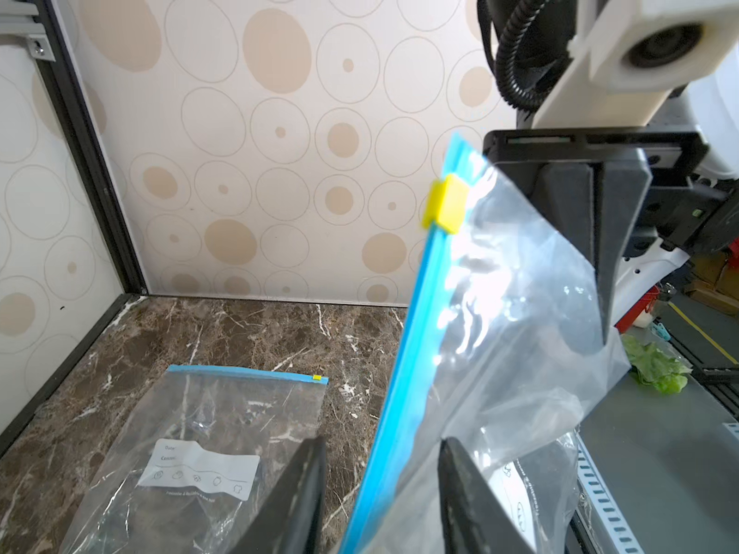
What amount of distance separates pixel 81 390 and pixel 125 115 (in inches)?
16.64

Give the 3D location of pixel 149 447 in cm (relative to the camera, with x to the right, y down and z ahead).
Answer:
(-28.9, 21.0, 41.9)

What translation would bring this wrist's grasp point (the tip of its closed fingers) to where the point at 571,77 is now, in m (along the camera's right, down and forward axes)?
(0.080, -0.128, 0.029)

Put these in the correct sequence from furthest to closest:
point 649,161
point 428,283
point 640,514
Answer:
1. point 640,514
2. point 649,161
3. point 428,283

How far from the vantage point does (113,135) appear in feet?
1.821

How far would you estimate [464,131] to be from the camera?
0.583 meters

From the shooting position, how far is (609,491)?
1.485 feet

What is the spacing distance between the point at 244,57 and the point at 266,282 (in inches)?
16.54

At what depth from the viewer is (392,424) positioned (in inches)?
2.95

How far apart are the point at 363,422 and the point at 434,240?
47.8cm

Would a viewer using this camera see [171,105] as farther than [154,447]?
Yes

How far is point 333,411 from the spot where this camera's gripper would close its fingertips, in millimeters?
447

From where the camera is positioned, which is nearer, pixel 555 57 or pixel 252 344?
pixel 555 57

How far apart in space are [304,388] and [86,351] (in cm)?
38.9

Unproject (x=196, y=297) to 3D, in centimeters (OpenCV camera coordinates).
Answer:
(-36.7, 4.1, 67.3)

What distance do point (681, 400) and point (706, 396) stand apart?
76mm

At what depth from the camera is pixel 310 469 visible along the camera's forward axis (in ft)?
0.254

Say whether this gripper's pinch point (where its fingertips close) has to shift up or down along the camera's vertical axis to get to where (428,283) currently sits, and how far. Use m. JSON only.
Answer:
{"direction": "up", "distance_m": 0.049}

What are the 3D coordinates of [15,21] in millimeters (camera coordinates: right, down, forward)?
(-455, -308, 415)

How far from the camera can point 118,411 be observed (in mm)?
473

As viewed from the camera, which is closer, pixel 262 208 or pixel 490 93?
pixel 490 93

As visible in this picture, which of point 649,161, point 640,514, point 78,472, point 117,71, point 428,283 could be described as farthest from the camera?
point 117,71

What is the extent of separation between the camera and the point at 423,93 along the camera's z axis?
54.3 centimetres

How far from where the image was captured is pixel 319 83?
52.7 centimetres

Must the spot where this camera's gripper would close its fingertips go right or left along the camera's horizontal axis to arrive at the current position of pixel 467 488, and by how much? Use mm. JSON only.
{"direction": "right", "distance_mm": 19}

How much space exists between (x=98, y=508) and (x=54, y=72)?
57.0 centimetres

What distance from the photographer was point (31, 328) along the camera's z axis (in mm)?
492
